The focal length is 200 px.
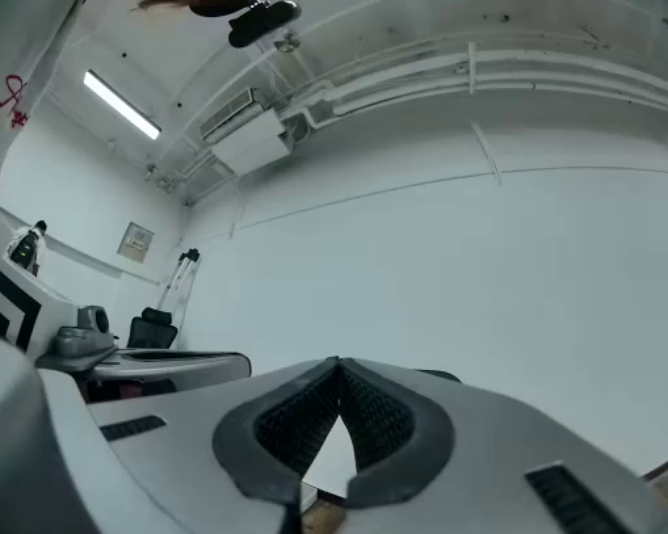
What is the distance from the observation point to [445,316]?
2.773 ft

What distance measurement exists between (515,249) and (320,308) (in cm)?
109.4

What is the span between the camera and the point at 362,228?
1209mm

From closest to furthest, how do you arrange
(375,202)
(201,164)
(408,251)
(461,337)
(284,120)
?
(461,337)
(408,251)
(375,202)
(284,120)
(201,164)

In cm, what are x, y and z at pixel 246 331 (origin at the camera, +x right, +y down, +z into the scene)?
(-64.3, 47.5, 135.4)

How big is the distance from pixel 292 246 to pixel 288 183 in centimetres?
72.1

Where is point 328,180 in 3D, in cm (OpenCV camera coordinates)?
(-4.3, -69.7, 150.3)

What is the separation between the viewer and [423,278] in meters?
0.950

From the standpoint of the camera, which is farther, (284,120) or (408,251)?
(284,120)

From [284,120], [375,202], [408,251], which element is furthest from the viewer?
[284,120]

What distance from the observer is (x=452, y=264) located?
0.906 m

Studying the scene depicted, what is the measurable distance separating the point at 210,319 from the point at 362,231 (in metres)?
1.516

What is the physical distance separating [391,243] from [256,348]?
3.659ft

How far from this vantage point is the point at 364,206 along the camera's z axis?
1.260 meters

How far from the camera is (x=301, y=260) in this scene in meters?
1.343

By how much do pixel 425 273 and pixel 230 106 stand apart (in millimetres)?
2038

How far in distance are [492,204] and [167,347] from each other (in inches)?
105.56

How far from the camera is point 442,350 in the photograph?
802 mm

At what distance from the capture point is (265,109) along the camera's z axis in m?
1.346

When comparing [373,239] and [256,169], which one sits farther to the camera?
[256,169]

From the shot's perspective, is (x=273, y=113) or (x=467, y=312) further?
(x=273, y=113)

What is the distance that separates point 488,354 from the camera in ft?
2.303

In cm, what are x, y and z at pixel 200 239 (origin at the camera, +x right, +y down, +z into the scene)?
(-170.4, -33.6, 222.5)
